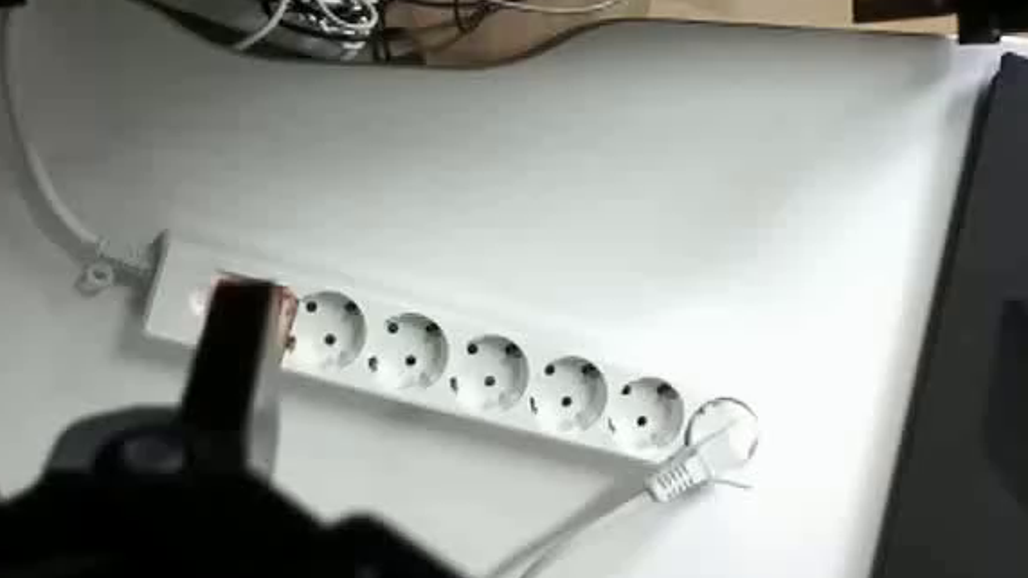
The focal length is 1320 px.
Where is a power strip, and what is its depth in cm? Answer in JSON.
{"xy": [387, 344], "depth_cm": 64.9}
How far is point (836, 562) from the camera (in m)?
0.736
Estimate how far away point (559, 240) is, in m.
0.684
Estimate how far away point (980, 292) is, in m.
0.707
